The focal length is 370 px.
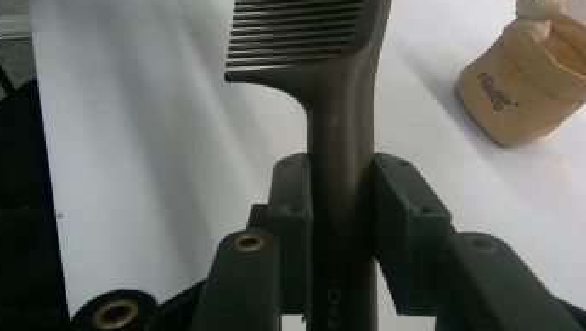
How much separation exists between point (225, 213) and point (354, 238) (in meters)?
0.139

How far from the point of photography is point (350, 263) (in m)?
0.085

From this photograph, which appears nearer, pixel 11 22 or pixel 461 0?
pixel 461 0

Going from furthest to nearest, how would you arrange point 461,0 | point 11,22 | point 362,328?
point 11,22
point 461,0
point 362,328

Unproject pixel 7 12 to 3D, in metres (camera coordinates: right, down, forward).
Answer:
(-0.872, -0.468, 1.159)

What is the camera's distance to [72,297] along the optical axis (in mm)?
177

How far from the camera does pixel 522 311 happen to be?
0.052 m

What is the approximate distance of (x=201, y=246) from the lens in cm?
20.2

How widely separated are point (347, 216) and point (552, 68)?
0.732 feet

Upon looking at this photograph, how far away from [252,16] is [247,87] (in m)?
0.179

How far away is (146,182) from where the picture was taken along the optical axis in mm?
216

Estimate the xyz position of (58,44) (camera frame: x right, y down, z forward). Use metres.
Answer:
(-0.161, -0.083, 0.260)

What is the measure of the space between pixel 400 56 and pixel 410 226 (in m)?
0.288

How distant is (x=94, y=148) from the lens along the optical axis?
0.727ft

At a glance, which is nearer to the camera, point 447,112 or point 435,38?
point 447,112

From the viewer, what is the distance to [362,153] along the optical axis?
0.090 meters

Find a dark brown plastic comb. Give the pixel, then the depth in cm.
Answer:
[321,67], 8.9 cm

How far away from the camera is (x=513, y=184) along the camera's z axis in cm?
26.9
